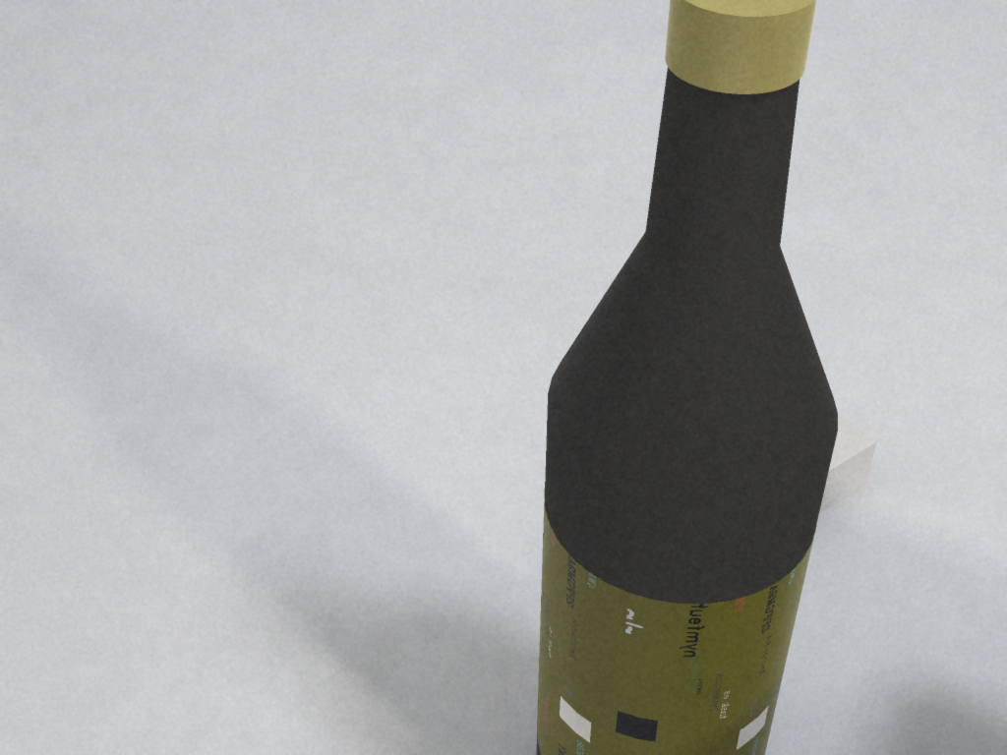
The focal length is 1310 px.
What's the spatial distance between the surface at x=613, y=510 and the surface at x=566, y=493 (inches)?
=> Straight line: 0.7 in.
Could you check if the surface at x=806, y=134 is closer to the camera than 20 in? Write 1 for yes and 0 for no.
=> 0
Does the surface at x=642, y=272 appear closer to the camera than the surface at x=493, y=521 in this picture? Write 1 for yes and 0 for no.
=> 1
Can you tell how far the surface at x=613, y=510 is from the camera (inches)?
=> Its depth is about 12.9 in.
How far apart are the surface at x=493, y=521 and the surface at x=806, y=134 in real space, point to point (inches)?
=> I'd say 15.3 in.
